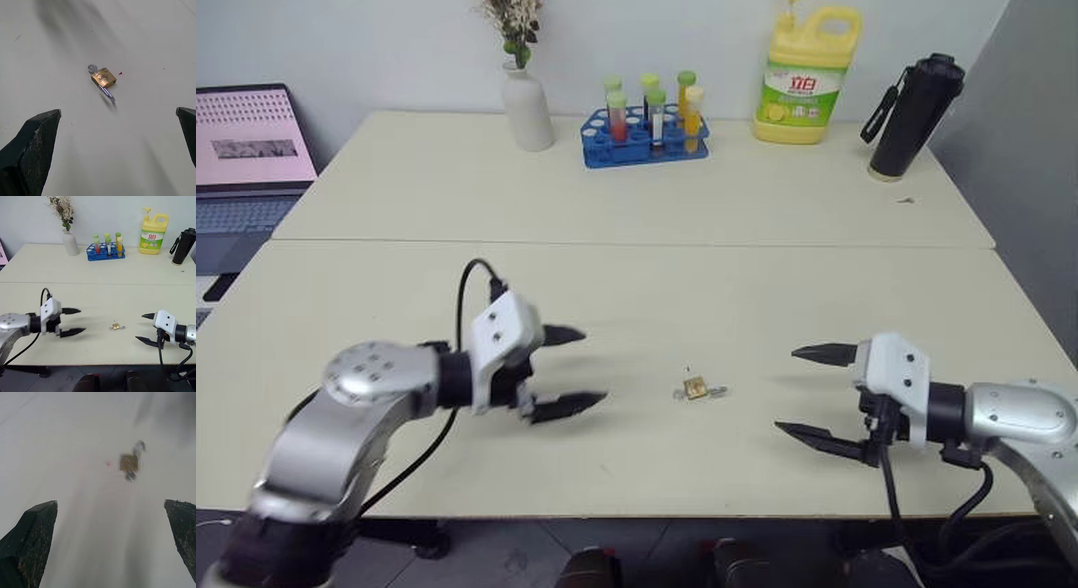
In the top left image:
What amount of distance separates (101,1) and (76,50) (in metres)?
0.14

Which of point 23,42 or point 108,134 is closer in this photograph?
point 108,134

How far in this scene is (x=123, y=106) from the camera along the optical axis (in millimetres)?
200

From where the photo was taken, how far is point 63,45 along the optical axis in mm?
243

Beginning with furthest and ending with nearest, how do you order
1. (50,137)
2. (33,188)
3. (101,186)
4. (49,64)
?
1. (49,64)
2. (101,186)
3. (50,137)
4. (33,188)

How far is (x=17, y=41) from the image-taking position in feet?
0.78

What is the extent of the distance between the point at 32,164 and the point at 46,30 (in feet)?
0.77

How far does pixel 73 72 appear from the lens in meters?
0.22

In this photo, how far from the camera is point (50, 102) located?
0.19m

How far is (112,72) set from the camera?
0.23 meters

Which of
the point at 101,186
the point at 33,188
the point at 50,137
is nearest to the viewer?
the point at 33,188

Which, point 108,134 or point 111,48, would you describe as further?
point 111,48

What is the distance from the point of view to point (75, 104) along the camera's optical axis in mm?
194

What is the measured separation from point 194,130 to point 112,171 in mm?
98

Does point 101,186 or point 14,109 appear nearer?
point 101,186

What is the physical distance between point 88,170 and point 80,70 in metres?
0.12

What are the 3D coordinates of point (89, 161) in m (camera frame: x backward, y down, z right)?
(-0.155, 0.059, -0.007)

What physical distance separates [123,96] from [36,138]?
0.495 feet

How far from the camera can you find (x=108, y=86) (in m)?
0.21

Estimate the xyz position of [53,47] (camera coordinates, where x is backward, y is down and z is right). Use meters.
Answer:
(-0.238, -0.070, -0.063)

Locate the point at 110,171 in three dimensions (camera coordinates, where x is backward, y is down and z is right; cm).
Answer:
(-15.7, 6.9, 1.2)

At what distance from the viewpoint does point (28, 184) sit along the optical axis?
6.2 cm

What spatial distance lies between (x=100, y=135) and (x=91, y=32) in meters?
0.17
